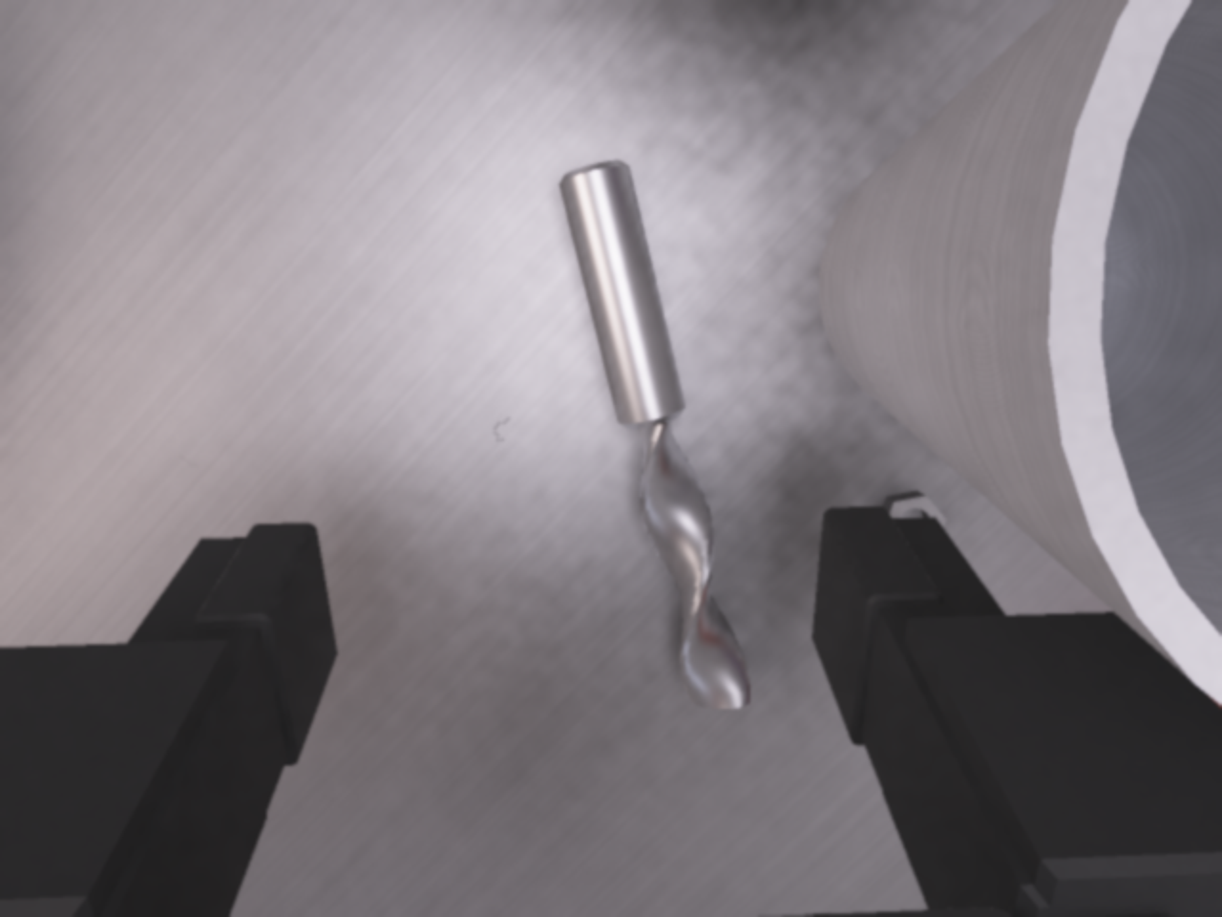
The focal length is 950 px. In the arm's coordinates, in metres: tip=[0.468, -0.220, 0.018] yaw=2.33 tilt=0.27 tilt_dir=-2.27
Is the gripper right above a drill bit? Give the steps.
Drill bit: pixel (652, 407)
Where the gripper would land: (582, 512)
Gap right in the picture ~ 0.012 m
Gap up in the picture ~ 0.020 m
Picture right, in the arm's axes = (cos(yaw), sin(yaw)) = (cos(2.33), sin(2.33)) = (-0.688, 0.725)
Picture up, in the arm's axes = (-sin(yaw), cos(yaw)) = (-0.725, -0.688)
Move = gap right * picture right + gap up * picture up = 0.012 * (-0.688, 0.725) + 0.020 * (-0.725, -0.688) = (-0.023, -0.005) m
New position = tip + move = (0.468, -0.220) + (-0.023, -0.005) = (0.445, -0.225) m
Distance to move = sqrt((-0.023)**2 + (-0.005)**2) = 0.024 m
Lined up (within 0.02 m)? 0.024 >= 0.02, so no
